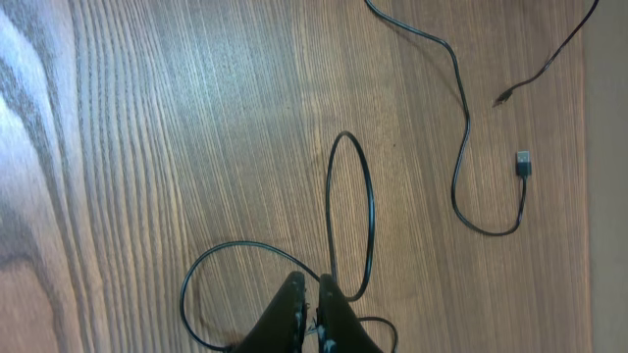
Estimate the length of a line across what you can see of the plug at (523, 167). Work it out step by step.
True size: about 3.2 cm
Edge pixels: (523, 151), (523, 177)
Size in pixels = 177 - 151 = 26 px
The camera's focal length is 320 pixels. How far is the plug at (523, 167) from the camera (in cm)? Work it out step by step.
Depth = focal length * true size / size in pixels = 320 * 3.2 / 26 = 39.4 cm
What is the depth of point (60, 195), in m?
0.246
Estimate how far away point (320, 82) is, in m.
0.302
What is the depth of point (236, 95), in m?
0.280
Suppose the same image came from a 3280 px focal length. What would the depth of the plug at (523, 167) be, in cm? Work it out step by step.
Depth = focal length * true size / size in pixels = 3280 * 3.2 / 26 = 403.7 cm
